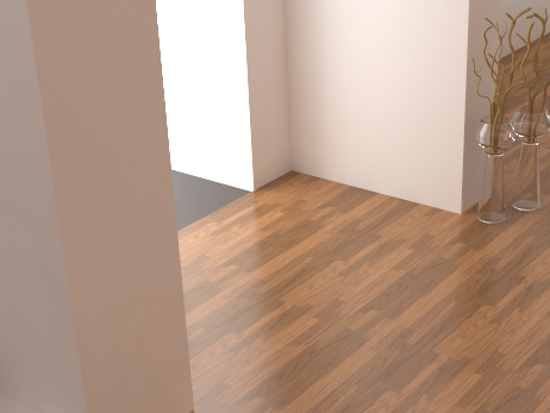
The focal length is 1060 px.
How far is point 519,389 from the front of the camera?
404 centimetres

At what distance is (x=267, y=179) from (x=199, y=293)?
4.24ft

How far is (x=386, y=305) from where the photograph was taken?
469cm

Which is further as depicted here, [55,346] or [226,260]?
[226,260]

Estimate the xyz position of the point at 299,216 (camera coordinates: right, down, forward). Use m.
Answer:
(0.13, 0.05, 5.59)

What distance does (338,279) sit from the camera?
4.93 meters

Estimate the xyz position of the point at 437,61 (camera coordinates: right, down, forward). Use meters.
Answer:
(0.82, -0.73, 5.29)

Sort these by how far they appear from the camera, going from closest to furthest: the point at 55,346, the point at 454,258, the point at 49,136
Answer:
the point at 49,136, the point at 55,346, the point at 454,258

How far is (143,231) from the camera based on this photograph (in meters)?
3.59

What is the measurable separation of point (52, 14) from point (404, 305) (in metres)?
2.23

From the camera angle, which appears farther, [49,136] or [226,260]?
[226,260]

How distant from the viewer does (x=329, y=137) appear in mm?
5906

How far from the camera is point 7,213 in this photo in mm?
3430

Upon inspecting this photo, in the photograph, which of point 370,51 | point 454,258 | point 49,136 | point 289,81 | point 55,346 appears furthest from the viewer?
point 289,81

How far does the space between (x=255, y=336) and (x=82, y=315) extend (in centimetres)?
120

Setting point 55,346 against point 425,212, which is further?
point 425,212

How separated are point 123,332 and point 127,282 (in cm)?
18

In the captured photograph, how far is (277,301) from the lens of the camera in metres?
4.76

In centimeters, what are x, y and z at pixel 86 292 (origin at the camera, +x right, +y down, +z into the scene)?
(-60, 28, 344)

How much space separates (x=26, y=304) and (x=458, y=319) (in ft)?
6.25

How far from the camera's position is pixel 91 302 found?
347cm

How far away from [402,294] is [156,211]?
156cm

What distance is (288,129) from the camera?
19.8 ft
